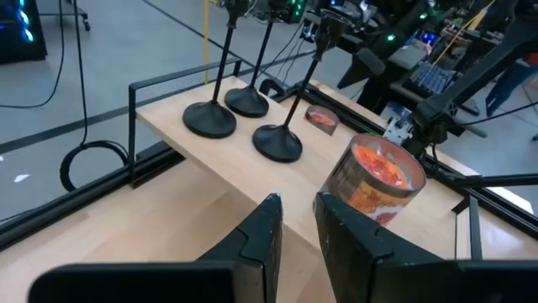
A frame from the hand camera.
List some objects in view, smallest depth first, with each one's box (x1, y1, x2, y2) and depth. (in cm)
- cylindrical food container: [321, 134, 426, 226], 23.8 cm
- black candlestick holder: [182, 0, 249, 139], 33.4 cm
- black candlestick holder: [252, 9, 351, 163], 34.3 cm
- black candlestick holder: [224, 0, 287, 118], 39.1 cm

